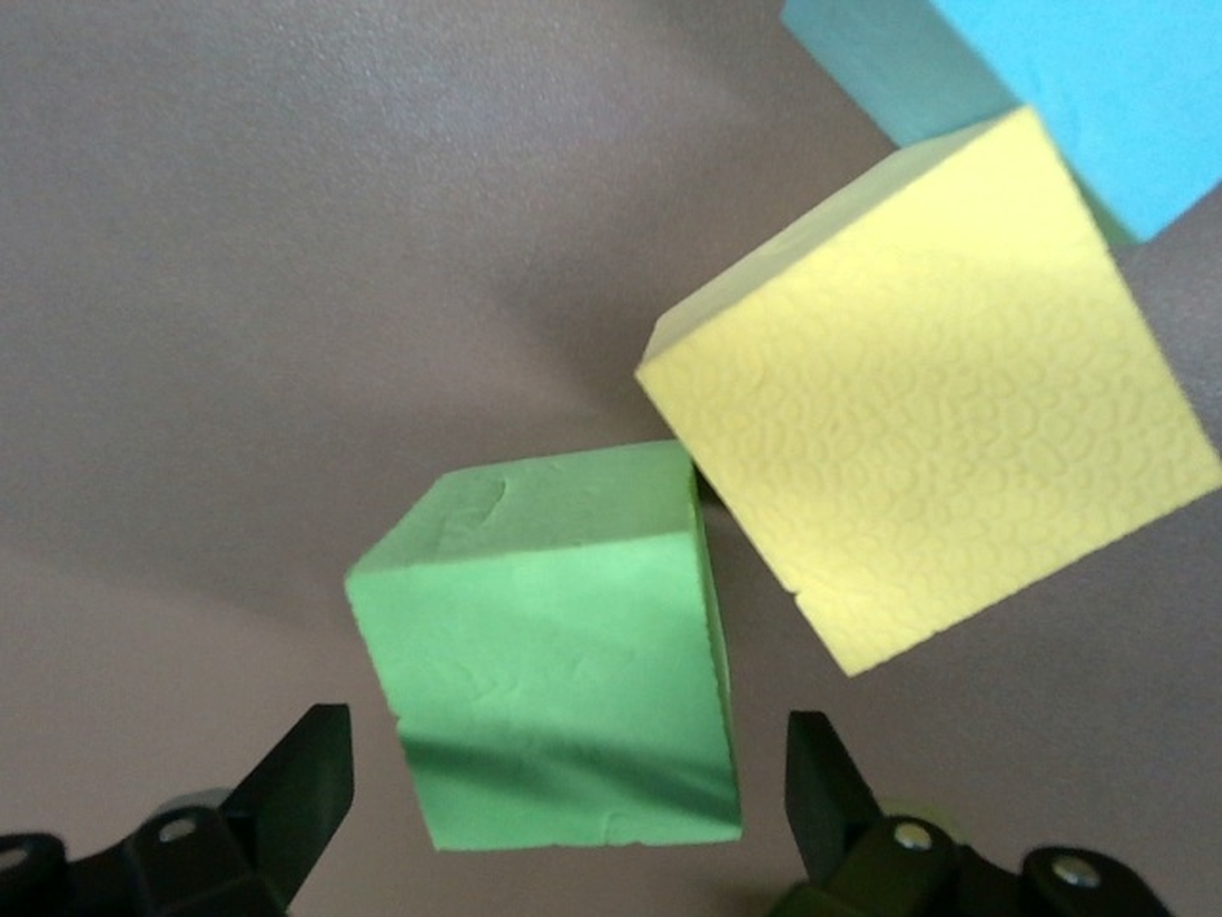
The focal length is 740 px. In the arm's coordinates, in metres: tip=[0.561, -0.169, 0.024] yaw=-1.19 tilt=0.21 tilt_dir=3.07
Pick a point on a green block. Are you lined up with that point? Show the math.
Green block: pixel (537, 606)
Going straight down, the gripper lands at: (570, 746)
Offset right in the image ≈ 0.000 m
Offset up in the image ≈ 0.049 m
Image right, in the arm's axes = (cos(yaw), sin(yaw)) = (cos(-1.19), sin(-1.19)) = (0.372, -0.928)
Image up, in the arm's axes = (-sin(yaw), cos(yaw)) = (0.928, 0.372)
Move = offset right * image right + offset up * image up = 0.000 * (0.372, -0.928) + 0.049 * (0.928, 0.372) = (0.045, 0.018) m
Target = tip + move = (0.561, -0.169) + (0.045, 0.018) = (0.606, -0.151) m
Length of the move = sqrt(0.045^2 + 0.018^2) = 0.048 m
Lined up (within 0.02 m)? 0.048 >= 0.02, so no
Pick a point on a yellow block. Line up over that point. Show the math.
Yellow block: pixel (923, 392)
Going straight down, the gripper lands at: (570, 746)
Offset right in the image ≈ 0.058 m
Offset up in the image ≈ 0.086 m
Image right, in the arm's axes = (cos(yaw), sin(yaw)) = (cos(-1.19), sin(-1.19)) = (0.372, -0.928)
Image up, in the arm's axes = (-sin(yaw), cos(yaw)) = (0.928, 0.372)
Move = offset right * image right + offset up * image up = 0.058 * (0.372, -0.928) + 0.086 * (0.928, 0.372) = (0.101, -0.022) m
Target = tip + move = (0.561, -0.169) + (0.101, -0.022) = (0.662, -0.191) m
Length of the move = sqrt(0.101^2 + (-0.022)^2) = 0.103 m
Lined up before the move (within 0.02 m)? 0.103 >= 0.02, so no
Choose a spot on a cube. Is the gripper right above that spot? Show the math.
Cube: pixel (1121, 81)
Going straight down, the gripper lands at: (570, 746)
Offset right in the image ≈ 0.078 m
Offset up in the image ≈ 0.124 m
Image right, in the arm's axes = (cos(yaw), sin(yaw)) = (cos(-1.19), sin(-1.19)) = (0.372, -0.928)
Image up, in the arm's axes = (-sin(yaw), cos(yaw)) = (0.928, 0.372)
Move = offset right * image right + offset up * image up = 0.078 * (0.372, -0.928) + 0.124 * (0.928, 0.372) = (0.144, -0.026) m
Target = tip + move = (0.561, -0.169) + (0.144, -0.026) = (0.705, -0.195) m
Length of the move = sqrt(0.144^2 + (-0.026)^2) = 0.146 m
Lined up (within 0.02 m)? 0.146 >= 0.02, so no
